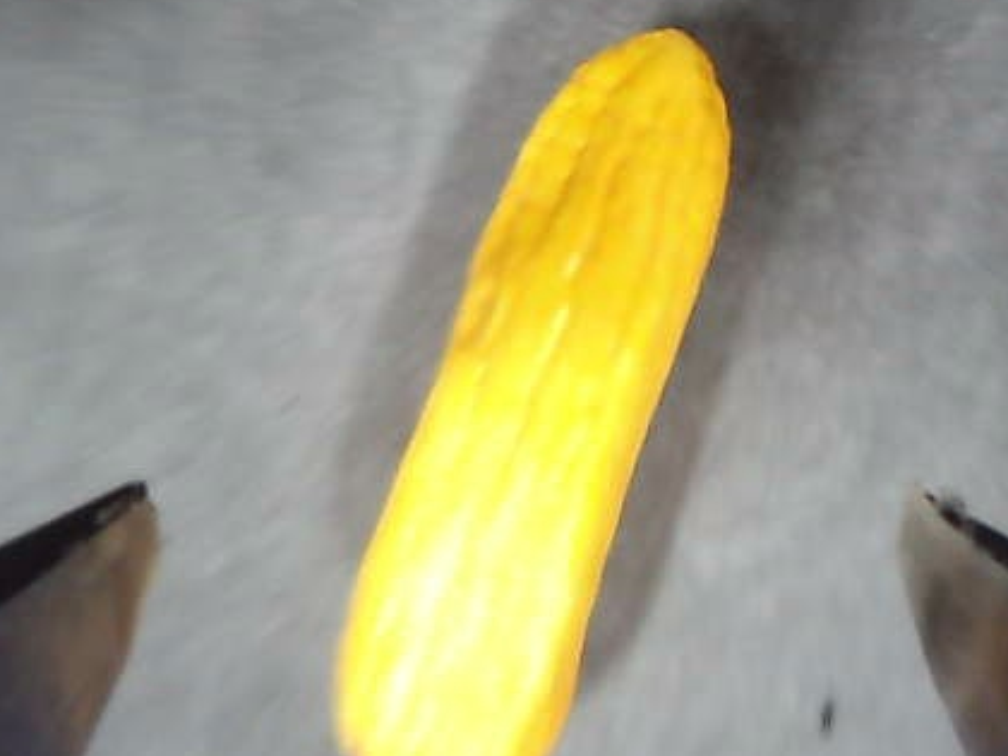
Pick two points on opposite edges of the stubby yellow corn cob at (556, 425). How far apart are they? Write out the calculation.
Real size ≈ 3.6 cm
Edge pixels: (432, 387), (636, 451)
Apparent size = √((636 − 432)² + (451 − 387)²) = 214 px
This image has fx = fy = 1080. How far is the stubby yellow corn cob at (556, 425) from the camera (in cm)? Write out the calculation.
Distance from the camera = focal length × real size ÷ apparent size = 1080 × 3.6 ÷ 214 = 18.2 cm
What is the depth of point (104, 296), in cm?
22.3
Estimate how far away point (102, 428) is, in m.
0.23
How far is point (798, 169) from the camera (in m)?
0.19
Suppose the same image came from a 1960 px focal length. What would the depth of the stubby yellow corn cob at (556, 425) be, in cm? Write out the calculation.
Distance from the camera = focal length × real size ÷ apparent size = 1960 × 3.6 ÷ 214 = 33.0 cm
